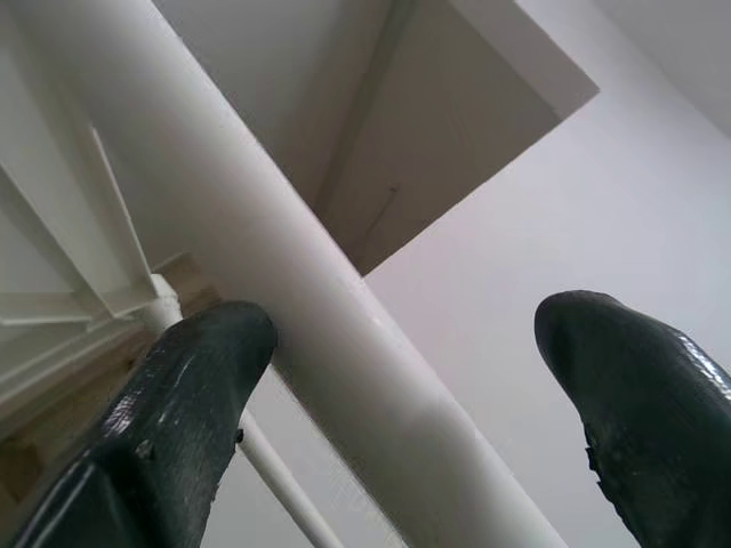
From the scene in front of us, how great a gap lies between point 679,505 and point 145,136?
0.114m

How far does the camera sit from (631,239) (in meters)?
0.863

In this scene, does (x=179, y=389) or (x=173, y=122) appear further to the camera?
(x=173, y=122)

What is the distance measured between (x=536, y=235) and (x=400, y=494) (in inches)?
32.64

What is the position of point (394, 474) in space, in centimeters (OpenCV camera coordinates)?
(0.6, 4.1, 9.1)

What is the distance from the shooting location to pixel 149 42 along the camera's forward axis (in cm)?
10.1

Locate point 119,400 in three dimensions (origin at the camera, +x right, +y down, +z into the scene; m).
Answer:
(-0.032, 0.017, 0.060)

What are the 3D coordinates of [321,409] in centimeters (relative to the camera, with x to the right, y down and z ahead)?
(-0.9, 3.0, 9.8)

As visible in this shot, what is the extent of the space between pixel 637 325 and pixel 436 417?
0.041 metres

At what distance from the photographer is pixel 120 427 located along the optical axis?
56 millimetres

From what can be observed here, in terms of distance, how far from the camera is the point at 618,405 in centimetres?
7.2

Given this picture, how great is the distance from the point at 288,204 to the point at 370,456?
0.056 metres

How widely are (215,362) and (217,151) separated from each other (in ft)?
0.158

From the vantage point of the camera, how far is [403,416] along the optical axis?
92 millimetres

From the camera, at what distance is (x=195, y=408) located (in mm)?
65

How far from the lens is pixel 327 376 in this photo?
95 mm

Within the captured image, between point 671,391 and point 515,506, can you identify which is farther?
point 515,506

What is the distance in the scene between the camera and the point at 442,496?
8.8cm

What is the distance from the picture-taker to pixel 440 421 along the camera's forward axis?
9.3cm

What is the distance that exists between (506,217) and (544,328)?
2.644ft

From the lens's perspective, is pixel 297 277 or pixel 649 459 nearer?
pixel 649 459
